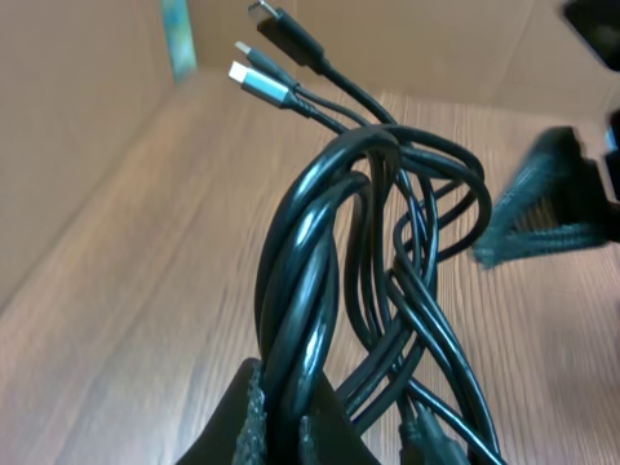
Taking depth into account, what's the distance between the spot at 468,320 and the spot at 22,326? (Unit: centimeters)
53.3
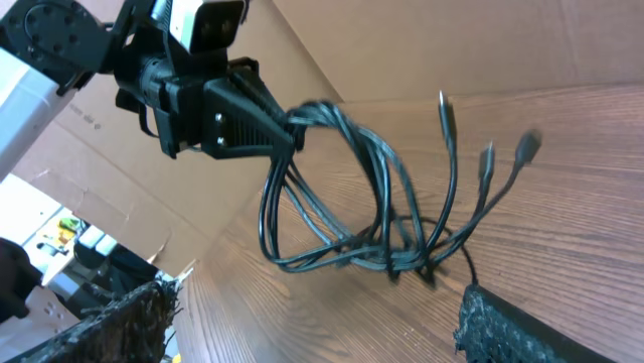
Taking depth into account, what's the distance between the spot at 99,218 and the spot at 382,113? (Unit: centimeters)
80.5
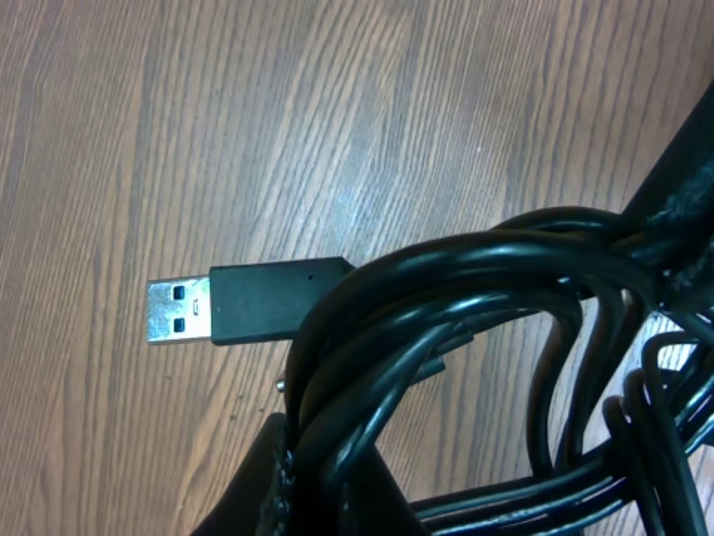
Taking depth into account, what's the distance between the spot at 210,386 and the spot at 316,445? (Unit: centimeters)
30.9
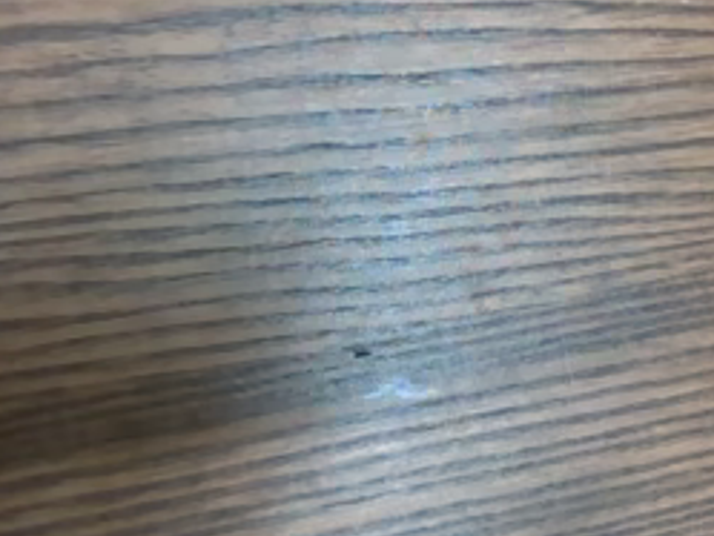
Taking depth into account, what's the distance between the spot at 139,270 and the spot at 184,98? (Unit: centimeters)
2.9
